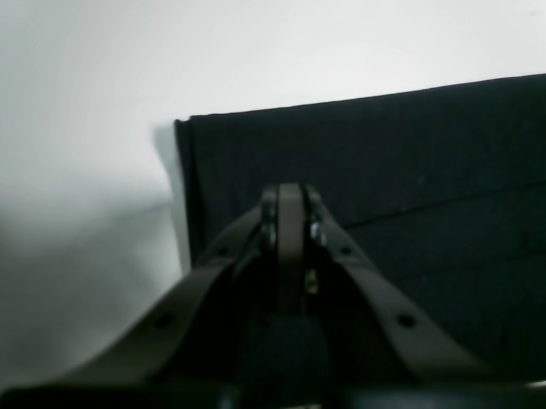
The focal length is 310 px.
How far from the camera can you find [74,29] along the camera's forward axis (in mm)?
225

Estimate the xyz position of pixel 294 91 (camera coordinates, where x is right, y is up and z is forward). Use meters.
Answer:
(0.015, 0.074, 0.203)

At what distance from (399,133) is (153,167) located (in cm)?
16.0

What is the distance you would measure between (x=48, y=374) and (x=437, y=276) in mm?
255

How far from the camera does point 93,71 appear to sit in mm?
220

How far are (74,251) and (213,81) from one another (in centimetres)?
14.6

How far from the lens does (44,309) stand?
208mm

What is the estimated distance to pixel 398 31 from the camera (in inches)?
7.81

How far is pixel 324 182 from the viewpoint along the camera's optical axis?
0.615 feet

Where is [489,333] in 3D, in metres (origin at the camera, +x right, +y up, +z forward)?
(0.127, -0.076, 0.174)

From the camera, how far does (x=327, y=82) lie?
20.1 cm

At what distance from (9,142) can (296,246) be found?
0.234m

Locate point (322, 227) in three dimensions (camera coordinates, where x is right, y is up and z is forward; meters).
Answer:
(0.016, -0.007, 0.097)

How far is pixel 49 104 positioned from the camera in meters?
0.221

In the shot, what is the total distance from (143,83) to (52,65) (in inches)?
2.76

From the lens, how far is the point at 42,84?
223 millimetres

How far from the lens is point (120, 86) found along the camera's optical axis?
21.7cm

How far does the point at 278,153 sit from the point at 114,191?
113 mm
